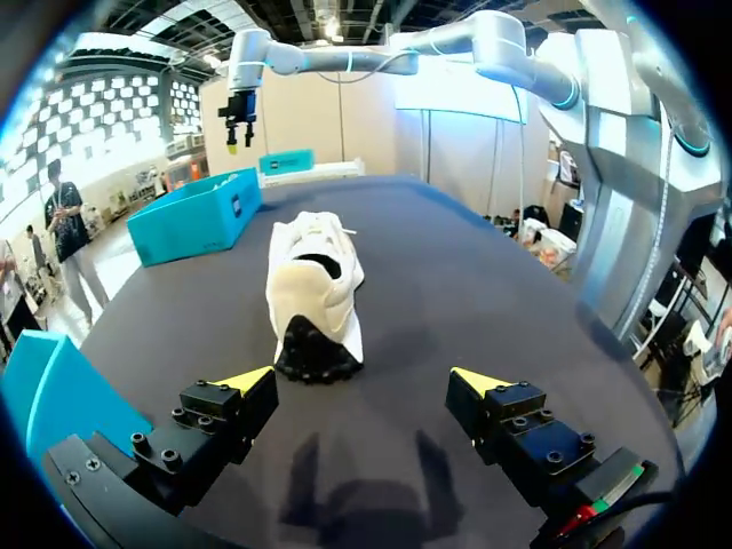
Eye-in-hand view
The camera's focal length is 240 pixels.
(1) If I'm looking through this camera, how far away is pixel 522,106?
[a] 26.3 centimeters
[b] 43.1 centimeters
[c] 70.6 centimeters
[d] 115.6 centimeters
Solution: [d] 115.6 centimeters
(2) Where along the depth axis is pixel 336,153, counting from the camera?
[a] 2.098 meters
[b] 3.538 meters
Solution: [a] 2.098 meters
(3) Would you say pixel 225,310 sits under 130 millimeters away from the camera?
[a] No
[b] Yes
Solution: [a] No
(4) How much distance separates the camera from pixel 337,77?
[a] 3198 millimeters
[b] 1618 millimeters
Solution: [b] 1618 millimeters
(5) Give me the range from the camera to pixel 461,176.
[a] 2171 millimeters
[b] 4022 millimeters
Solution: [a] 2171 millimeters
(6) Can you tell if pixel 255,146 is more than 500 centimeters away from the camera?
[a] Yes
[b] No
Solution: [b] No
